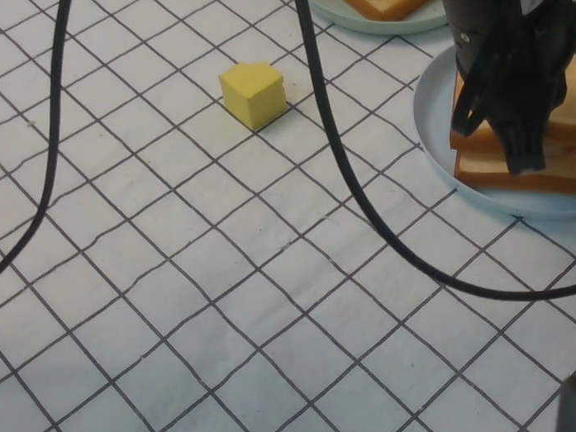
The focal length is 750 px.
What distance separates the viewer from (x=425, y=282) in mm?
496

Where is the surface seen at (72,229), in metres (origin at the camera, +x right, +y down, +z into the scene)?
(-0.154, 0.010, 0.541)

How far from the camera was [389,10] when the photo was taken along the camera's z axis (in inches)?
24.92

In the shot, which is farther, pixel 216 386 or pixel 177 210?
pixel 177 210

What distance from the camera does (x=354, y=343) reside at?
47.3 cm

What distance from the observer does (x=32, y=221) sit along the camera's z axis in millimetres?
547

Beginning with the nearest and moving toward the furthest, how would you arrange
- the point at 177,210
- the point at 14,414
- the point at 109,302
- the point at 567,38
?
the point at 567,38, the point at 14,414, the point at 109,302, the point at 177,210

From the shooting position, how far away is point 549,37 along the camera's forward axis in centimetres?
40.3

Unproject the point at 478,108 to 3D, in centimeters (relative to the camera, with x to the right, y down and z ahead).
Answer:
(10.9, -6.1, 42.7)

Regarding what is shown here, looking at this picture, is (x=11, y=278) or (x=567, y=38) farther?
(x=11, y=278)

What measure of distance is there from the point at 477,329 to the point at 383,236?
8.6 cm

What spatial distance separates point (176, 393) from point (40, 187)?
204mm

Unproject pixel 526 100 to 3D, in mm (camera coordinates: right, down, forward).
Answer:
(134, -65, 421)

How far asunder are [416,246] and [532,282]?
0.080 meters

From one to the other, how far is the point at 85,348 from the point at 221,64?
10.60 inches

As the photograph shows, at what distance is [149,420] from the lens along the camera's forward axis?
0.451 metres

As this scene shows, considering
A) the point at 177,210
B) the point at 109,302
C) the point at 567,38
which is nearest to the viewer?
the point at 567,38

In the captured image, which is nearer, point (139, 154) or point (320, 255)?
point (320, 255)

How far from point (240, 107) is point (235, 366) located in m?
0.208

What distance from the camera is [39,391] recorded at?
468mm

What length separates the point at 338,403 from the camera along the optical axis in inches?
17.70

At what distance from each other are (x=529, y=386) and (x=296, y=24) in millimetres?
369

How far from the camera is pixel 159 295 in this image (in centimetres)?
50.3
